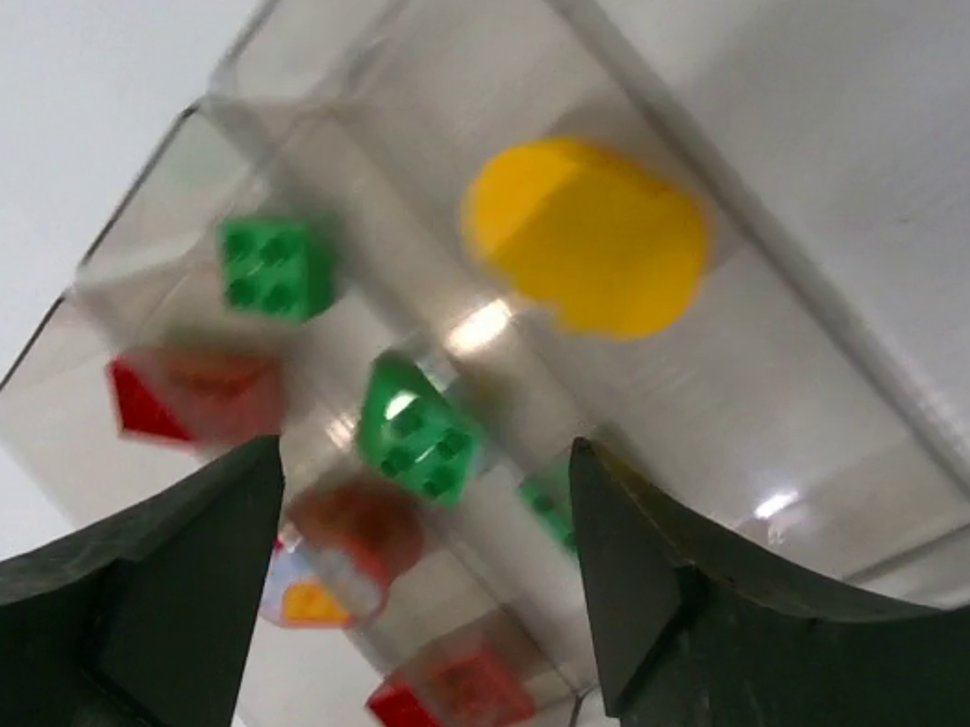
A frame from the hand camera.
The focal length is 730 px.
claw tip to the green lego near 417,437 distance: 0.088m.
